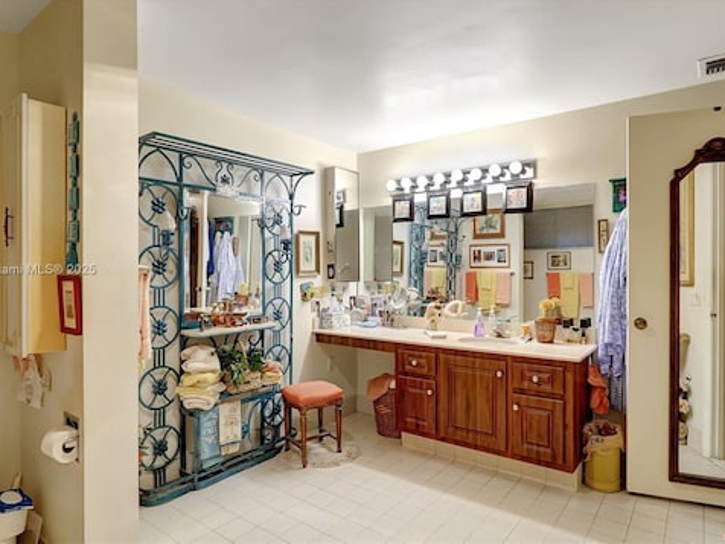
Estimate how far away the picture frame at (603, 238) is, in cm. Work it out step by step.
Endpoints: (603, 218), (603, 252)
True size ≈ 24.1 cm
Size in the image = 252 - 218 = 34 px
Focal length ≈ 450 px
Distance from the camera = focal length × true size / size in the image = 450 × 24.1 / 34 = 319.0 cm
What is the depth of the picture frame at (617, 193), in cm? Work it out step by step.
Endpoints: (617, 178), (620, 212)
True size ≈ 23.3 cm
Size in the image = √((620 - 617)² + (212 - 178)²) = 34 px
Distance from the camera = focal length × true size / size in the image = 450 × 23.3 / 34 = 308.4 cm
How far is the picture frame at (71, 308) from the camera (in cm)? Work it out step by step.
Endpoints: (70, 274), (70, 335)
True size ≈ 24.1 cm
Size in the image = 335 - 274 = 61 px
Distance from the camera = focal length × true size / size in the image = 450 × 24.1 / 61 = 177.8 cm
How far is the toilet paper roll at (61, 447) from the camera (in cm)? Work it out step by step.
Endpoints: (39, 445), (79, 445)
True size ≈ 15.6 cm
Size in the image = 79 - 39 = 40 px
Distance from the camera = focal length × true size / size in the image = 450 × 15.6 / 40 = 175.5 cm
